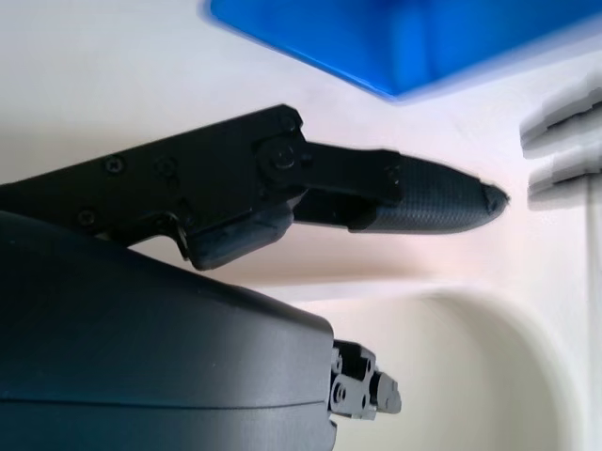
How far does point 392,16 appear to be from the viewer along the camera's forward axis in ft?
0.83

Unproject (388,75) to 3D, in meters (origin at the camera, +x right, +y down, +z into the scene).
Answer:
(0.055, -0.104, 0.254)

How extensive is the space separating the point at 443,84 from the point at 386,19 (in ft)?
0.20

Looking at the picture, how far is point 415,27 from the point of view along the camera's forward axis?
0.25 meters

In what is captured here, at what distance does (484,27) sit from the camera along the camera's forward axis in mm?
216

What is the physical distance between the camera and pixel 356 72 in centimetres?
23.4

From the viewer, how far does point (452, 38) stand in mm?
229

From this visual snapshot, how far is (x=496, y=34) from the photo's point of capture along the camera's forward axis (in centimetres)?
21.2

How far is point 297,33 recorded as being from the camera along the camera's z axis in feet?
0.67

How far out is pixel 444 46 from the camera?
233mm

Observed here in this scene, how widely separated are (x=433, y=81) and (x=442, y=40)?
0.081ft

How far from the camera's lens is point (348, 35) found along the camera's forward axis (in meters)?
0.23

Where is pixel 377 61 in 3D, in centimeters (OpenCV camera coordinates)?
(4.6, -11.1, 24.7)

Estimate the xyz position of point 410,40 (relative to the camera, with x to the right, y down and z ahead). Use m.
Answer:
(0.069, -0.126, 0.249)
